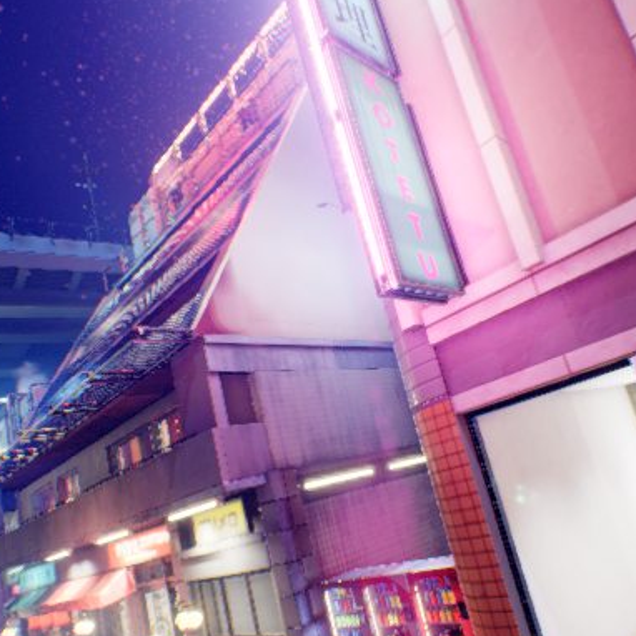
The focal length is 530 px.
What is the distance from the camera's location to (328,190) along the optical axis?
15.8m

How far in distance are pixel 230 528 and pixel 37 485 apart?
14294 millimetres

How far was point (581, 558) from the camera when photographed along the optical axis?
26.4ft

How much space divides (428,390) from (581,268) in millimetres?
2728

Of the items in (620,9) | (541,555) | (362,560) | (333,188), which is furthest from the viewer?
(333,188)

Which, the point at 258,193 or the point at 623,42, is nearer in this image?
the point at 623,42

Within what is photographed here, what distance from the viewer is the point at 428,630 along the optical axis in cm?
824

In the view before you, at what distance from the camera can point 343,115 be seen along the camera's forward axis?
22.7ft

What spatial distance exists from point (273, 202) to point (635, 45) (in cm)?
952

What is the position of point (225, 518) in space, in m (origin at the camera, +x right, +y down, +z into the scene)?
(-1.96, 4.38, 11.50)

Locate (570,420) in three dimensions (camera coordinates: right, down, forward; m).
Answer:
(4.91, 1.99, 9.73)

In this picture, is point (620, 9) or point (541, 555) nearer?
point (620, 9)

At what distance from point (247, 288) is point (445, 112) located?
6063 millimetres

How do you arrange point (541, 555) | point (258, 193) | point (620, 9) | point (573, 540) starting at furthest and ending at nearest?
1. point (258, 193)
2. point (573, 540)
3. point (541, 555)
4. point (620, 9)

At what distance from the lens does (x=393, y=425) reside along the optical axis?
1353cm

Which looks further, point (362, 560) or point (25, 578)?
point (25, 578)

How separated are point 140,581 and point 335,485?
828 centimetres

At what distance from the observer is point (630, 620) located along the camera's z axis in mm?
8305

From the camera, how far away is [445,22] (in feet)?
24.5

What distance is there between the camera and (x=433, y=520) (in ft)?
42.8

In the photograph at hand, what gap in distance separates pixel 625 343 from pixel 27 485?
23.9 metres

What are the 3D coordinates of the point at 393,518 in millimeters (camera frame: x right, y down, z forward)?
(1832, 4794, 12198)

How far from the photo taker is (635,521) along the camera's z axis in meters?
9.94
